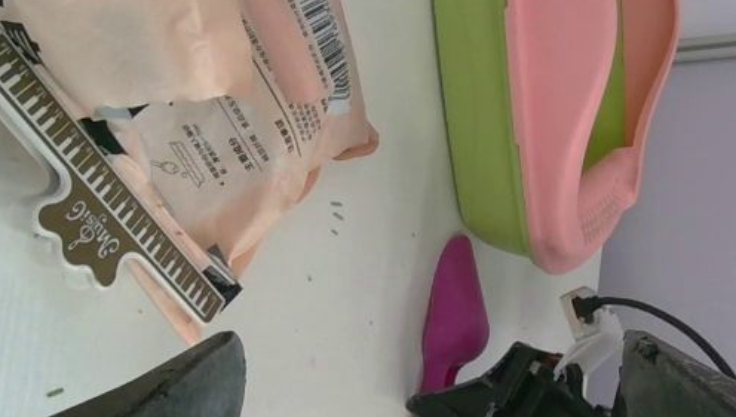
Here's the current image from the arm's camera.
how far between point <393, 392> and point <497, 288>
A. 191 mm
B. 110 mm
A
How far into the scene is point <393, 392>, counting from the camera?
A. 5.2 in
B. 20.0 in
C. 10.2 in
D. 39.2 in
B
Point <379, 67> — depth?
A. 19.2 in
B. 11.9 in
A
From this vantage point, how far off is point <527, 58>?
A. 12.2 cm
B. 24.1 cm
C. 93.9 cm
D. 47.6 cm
D
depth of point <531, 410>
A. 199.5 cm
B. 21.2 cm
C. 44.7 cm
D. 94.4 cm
C
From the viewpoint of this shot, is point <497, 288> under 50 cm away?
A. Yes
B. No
B
